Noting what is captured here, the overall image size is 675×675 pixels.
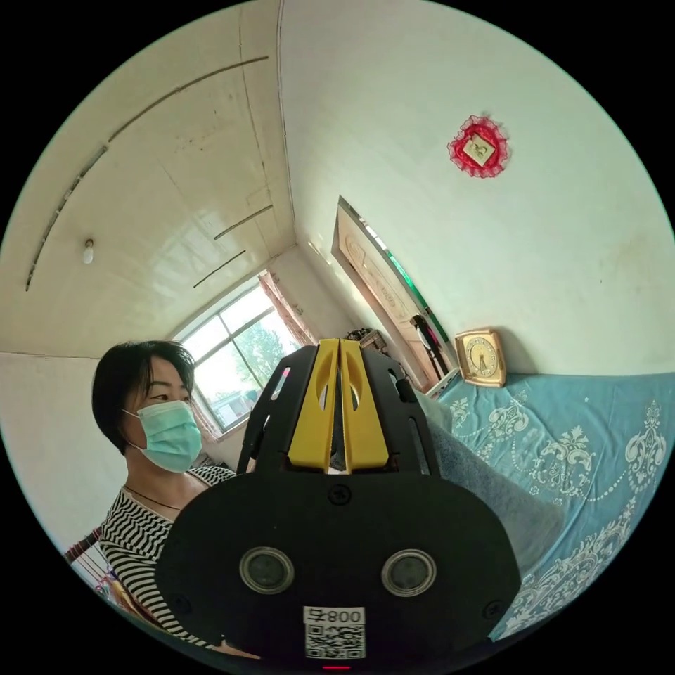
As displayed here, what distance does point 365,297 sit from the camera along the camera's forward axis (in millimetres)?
2175

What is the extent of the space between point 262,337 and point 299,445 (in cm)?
373.7

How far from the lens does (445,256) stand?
1.023 m

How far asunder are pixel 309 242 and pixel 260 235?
0.776m

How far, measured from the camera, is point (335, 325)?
10.092ft

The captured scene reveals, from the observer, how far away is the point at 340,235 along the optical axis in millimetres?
1943

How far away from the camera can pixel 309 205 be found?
6.627ft

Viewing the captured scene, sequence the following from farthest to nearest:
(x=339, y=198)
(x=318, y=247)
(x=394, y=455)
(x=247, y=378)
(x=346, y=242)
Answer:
(x=247, y=378) > (x=318, y=247) > (x=346, y=242) > (x=339, y=198) > (x=394, y=455)

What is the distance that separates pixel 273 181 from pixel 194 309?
2.698 meters

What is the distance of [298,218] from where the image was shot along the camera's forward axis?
100.31 inches

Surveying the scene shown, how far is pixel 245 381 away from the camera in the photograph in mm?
3435

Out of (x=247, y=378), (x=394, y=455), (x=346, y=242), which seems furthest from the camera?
(x=247, y=378)

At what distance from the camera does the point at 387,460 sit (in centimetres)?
6.0

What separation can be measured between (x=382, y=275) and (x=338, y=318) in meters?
1.489

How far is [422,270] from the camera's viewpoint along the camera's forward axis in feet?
4.156

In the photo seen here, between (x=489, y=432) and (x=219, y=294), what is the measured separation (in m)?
4.158

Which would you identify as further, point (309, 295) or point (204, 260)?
point (309, 295)

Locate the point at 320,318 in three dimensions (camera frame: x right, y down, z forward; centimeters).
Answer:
(-29.7, -39.2, 311.5)

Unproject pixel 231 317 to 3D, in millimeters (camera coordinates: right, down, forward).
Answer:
(-2108, -493, 3494)

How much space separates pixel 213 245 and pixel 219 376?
239.8 centimetres

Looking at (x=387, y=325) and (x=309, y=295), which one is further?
(x=309, y=295)

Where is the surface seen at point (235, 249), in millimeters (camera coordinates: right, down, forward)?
(-1578, -1400, 2543)

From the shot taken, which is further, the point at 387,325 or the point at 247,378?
the point at 247,378
